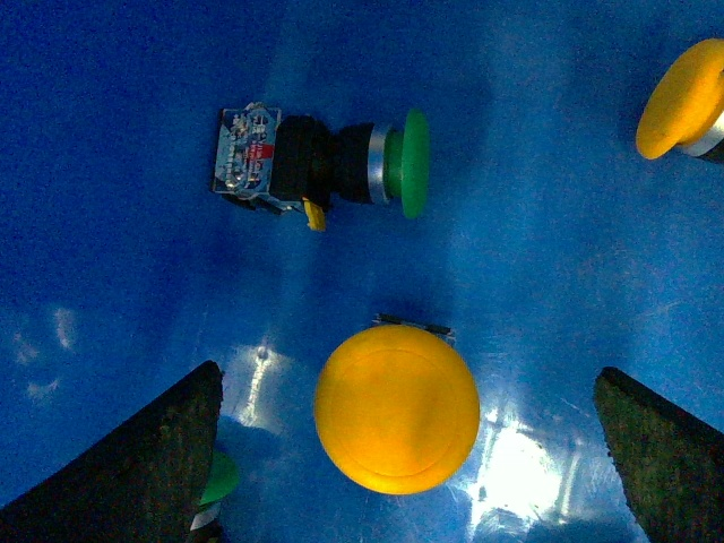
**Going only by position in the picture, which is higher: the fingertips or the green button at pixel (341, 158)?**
the green button at pixel (341, 158)

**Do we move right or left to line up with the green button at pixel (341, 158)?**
left

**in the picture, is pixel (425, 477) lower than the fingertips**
yes

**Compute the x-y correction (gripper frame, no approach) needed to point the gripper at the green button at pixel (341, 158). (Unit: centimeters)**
left 1.5 and up 2.9

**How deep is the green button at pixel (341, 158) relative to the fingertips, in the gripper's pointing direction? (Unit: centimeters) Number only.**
7.3

